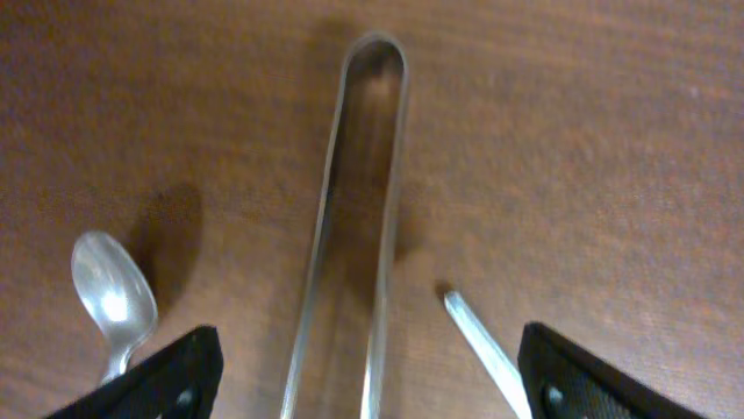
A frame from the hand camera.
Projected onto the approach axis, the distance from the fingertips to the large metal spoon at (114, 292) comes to 25 millimeters.
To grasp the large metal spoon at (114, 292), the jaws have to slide left.
